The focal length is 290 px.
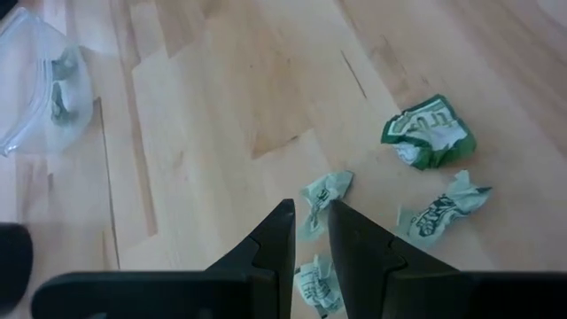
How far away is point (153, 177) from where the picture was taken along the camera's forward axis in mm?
217

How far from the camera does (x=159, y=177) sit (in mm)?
214

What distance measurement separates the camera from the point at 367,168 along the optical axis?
0.15 metres

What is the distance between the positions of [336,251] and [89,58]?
0.33 m

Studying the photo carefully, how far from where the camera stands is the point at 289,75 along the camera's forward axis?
18.3 cm

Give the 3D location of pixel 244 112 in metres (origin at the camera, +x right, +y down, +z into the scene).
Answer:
(-0.028, -0.033, 0.192)

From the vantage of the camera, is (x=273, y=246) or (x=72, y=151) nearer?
(x=273, y=246)

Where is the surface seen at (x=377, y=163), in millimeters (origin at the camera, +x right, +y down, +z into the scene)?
(47, 1, 148)

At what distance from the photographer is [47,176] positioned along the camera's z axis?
28.3cm

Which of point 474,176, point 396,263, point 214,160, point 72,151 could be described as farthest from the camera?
point 72,151

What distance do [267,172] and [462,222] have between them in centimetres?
10.4

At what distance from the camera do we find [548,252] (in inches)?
4.39

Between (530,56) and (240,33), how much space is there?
0.567ft

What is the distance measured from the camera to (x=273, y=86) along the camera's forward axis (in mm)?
187

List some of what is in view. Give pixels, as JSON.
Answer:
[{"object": "wrappers", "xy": [325, 197]}]

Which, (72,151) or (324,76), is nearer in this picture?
(324,76)

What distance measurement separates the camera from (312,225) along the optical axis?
155mm
